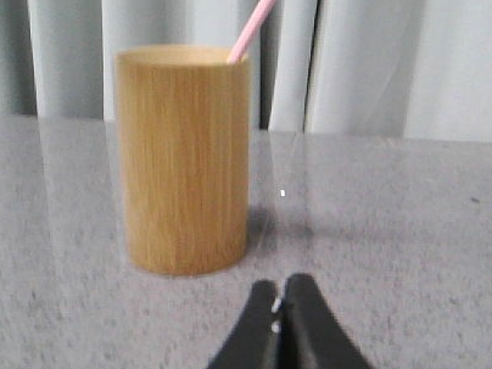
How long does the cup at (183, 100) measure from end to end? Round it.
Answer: approx. 15 centimetres
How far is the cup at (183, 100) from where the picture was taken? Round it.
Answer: approx. 33 centimetres
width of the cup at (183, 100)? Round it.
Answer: approx. 8 centimetres
